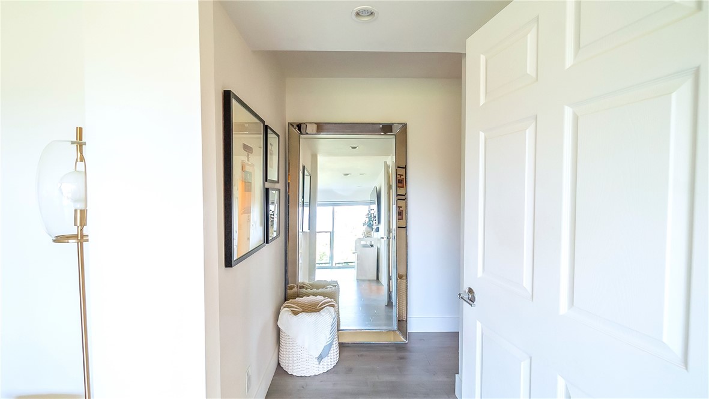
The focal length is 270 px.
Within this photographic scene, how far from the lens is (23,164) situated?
3.78 ft

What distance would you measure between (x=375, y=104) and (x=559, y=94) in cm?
197

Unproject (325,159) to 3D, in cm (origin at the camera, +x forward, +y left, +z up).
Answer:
(261, 28, 38)

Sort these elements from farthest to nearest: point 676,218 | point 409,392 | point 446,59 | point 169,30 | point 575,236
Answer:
point 446,59, point 409,392, point 169,30, point 575,236, point 676,218

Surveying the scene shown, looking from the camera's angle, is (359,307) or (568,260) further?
(359,307)

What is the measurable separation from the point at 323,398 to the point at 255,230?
1224 mm

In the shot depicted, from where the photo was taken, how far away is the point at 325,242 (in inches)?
104

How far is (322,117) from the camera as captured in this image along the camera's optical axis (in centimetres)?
262

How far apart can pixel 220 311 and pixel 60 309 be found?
0.68 m

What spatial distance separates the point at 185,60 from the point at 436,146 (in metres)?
2.24

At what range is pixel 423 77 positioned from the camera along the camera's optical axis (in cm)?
261

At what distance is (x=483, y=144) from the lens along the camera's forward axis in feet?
3.78

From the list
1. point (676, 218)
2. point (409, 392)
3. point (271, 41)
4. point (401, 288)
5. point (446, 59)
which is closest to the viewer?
point (676, 218)

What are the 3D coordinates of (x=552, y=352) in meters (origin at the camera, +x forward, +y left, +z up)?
(0.85, -0.61, -0.47)

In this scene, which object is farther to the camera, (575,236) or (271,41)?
(271,41)

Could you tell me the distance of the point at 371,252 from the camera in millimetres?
2746

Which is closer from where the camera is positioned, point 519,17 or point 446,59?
point 519,17

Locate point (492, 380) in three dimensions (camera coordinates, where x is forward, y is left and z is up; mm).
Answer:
(1105, -556, -727)

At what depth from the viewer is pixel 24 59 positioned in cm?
114

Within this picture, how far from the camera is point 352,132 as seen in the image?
2.58m

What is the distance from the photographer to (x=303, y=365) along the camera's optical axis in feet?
6.64

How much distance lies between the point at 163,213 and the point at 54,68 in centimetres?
87

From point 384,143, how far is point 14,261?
2.41 m
